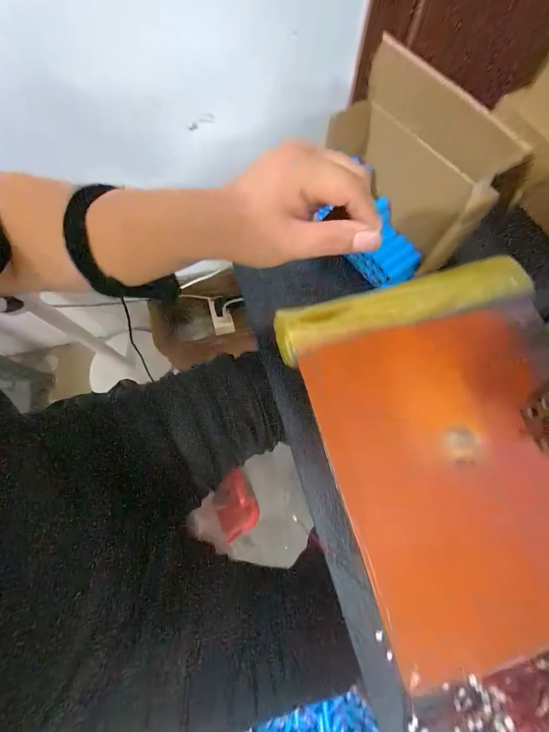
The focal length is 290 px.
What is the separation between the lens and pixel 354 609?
0.279 m

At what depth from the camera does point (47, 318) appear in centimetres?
68.0

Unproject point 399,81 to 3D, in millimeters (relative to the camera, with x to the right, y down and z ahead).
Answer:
(108, -246, 252)

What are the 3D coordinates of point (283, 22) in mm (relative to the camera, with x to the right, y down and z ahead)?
(15, -531, 451)

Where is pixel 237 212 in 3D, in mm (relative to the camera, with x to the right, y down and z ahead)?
(-25, -106, 201)

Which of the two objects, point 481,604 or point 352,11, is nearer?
point 481,604

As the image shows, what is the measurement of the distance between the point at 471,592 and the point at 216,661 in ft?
1.179

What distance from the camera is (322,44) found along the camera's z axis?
1.697ft

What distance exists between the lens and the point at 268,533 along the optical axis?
0.903 metres

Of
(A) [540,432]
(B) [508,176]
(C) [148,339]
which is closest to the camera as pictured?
(A) [540,432]

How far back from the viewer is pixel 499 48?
544 millimetres

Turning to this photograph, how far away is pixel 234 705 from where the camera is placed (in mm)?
350

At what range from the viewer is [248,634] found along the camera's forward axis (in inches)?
15.77

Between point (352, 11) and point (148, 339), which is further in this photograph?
point (148, 339)

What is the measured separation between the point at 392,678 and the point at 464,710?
0.199 ft

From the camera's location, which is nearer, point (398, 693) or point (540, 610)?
point (540, 610)

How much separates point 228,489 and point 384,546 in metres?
0.654

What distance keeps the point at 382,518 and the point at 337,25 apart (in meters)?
0.713

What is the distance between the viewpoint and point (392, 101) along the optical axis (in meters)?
0.275

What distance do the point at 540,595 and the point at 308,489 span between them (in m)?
0.187

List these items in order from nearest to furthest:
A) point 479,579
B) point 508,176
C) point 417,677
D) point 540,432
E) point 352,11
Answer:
point 540,432
point 417,677
point 479,579
point 508,176
point 352,11

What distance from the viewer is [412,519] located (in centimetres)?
22.3

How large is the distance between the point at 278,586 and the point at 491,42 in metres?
1.017
